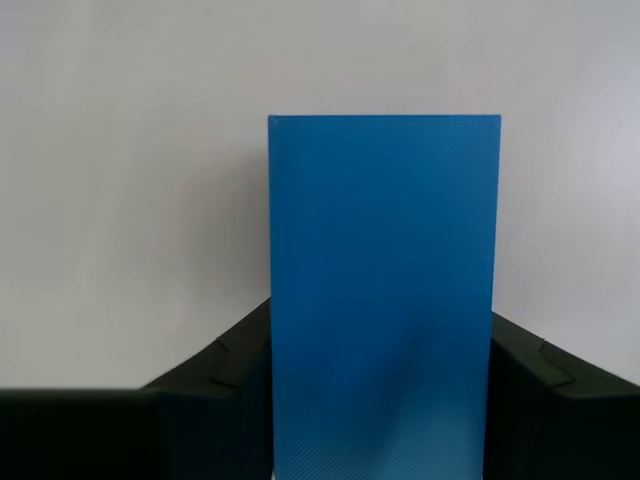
- Looking at this photo, what's the depth of the point at (231, 29) (centimetres)? A rough figure will do.
- Roughly 11 cm.
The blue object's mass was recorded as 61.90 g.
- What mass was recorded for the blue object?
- 61.90 g
- Would the block near (385, 290) be farther from the viewpoint than the point at (34, 230)?
- No.
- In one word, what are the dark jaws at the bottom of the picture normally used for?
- Gripping
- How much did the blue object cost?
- I can't tell the price of the blue object from the photo.
- What distance separates the point at (286, 196) from the camera (centimetres)? A rough figure will do.
- Roughly 7 cm.
- Tell me which of the point at (27, 191) and the point at (319, 317) is more distant from the lens.
- The point at (27, 191).
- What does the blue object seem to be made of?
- It seems to be made of plastic.
